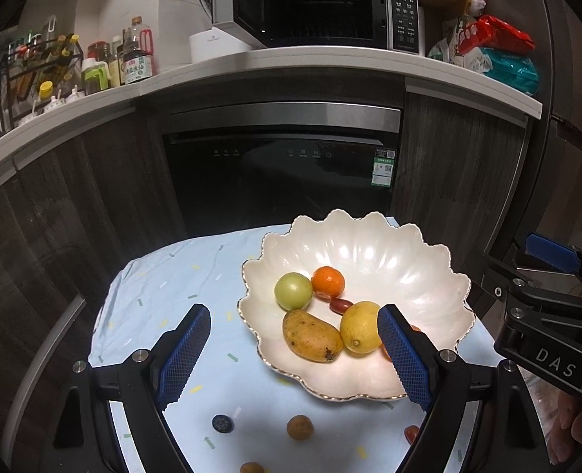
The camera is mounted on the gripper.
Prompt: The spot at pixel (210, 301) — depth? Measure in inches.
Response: 12.7 inches

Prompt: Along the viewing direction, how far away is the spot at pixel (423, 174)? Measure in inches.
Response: 17.9 inches

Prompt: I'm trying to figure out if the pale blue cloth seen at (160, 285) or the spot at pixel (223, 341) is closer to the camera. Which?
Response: the spot at pixel (223, 341)

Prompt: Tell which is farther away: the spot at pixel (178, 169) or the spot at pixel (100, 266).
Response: the spot at pixel (178, 169)

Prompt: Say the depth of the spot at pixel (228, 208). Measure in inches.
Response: 25.2 inches

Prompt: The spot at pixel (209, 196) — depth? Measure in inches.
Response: 24.8 inches

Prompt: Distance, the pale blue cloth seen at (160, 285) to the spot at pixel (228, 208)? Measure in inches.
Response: 13.3 inches

